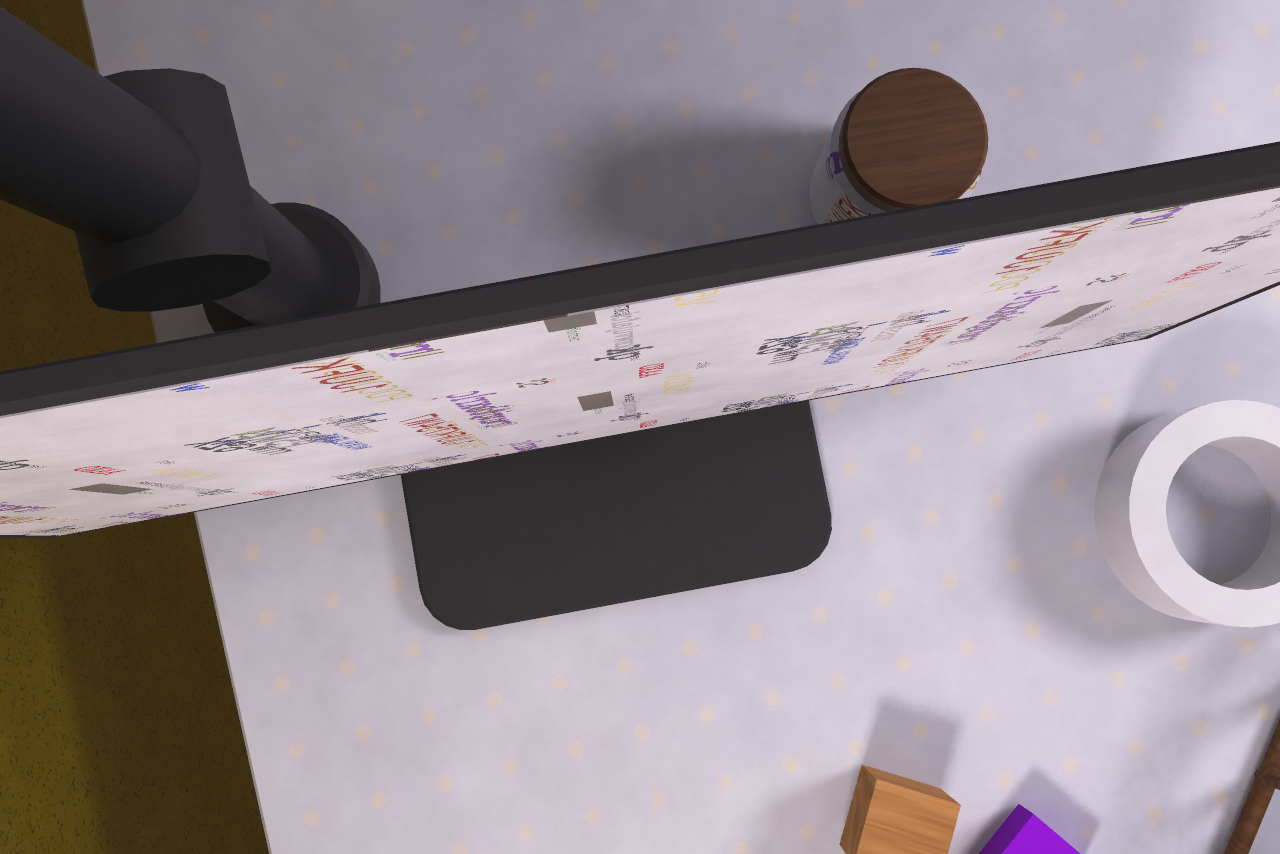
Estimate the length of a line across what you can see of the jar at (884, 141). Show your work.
Real size: about 7.7 cm
Endpoints: (821, 153), (985, 124)
Apparent size = sqrt((985 - 821)^2 + (153 - 124)^2) = 167 px
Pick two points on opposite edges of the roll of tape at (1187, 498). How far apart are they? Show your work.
Real size: about 10.4 cm
Endpoints: (1187, 409), (1187, 619)
Apparent size = 619 - 409 = 210 px
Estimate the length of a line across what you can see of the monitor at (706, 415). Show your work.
Real size: about 52.5 cm
Endpoints: (30, 537), (1155, 335)
Apparent size = sqrt((1155 - 30)^2 + (537 - 335)^2) = 1143 px
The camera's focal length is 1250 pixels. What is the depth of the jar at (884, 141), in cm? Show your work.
Depth = focal length * real size / apparent size = 1250 * 7.7 / 167 = 57.6 cm
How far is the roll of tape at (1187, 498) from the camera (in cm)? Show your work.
Depth = focal length * real size / apparent size = 1250 * 10.4 / 210 = 61.9 cm
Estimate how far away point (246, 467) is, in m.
0.45
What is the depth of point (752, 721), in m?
0.66
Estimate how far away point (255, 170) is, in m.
0.69
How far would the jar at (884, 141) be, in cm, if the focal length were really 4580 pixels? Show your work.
Depth = focal length * real size / apparent size = 4580 * 7.7 / 167 = 211.2 cm
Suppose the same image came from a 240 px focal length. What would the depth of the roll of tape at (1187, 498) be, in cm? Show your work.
Depth = focal length * real size / apparent size = 240 * 10.4 / 210 = 11.9 cm
